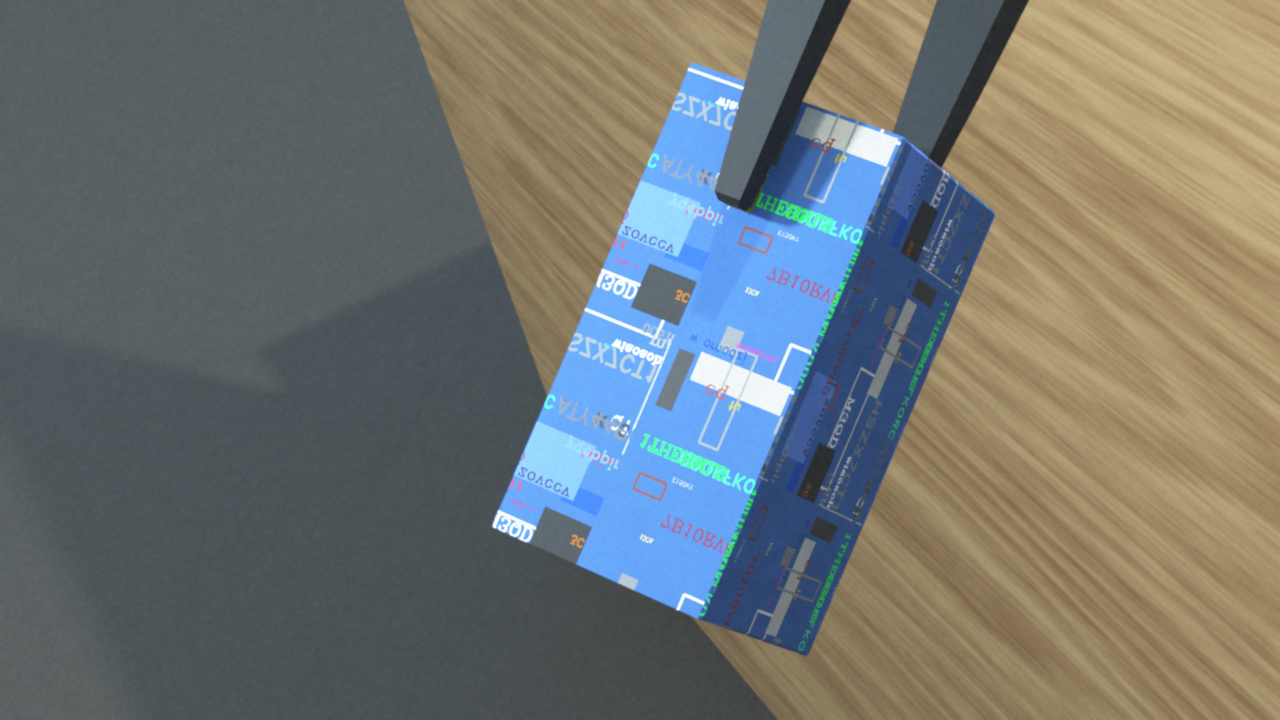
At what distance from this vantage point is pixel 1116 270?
50.17 inches

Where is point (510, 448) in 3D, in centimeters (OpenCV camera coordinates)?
(-11.6, 7.9, 279.8)

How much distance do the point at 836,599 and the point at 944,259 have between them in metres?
1.234

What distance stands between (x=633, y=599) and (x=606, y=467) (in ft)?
5.912

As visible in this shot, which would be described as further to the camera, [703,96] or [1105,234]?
[1105,234]

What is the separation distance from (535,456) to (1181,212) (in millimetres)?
489

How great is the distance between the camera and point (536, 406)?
284.6cm

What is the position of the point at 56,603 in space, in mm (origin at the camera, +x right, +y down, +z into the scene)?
(-522, 218, 2798)

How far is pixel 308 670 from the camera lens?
8.509 ft

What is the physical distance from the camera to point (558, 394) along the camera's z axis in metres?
0.760

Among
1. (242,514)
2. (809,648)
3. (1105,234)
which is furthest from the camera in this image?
(242,514)

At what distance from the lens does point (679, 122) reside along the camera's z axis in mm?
762

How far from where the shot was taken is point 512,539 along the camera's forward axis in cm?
267.2

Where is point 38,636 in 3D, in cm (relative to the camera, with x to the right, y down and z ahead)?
(-53.1, 24.4, 276.0)

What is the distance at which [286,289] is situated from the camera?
318.4 cm

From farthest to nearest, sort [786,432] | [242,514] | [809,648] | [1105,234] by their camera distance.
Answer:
[242,514] > [1105,234] > [809,648] > [786,432]

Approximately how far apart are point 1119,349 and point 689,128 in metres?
0.585

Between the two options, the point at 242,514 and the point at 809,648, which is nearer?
the point at 809,648

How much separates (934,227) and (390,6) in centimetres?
300.3

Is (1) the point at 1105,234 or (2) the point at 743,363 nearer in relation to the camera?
(2) the point at 743,363

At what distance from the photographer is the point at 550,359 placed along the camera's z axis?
8.468 ft

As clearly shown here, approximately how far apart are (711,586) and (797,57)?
0.125 m

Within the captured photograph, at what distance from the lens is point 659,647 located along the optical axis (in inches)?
97.58
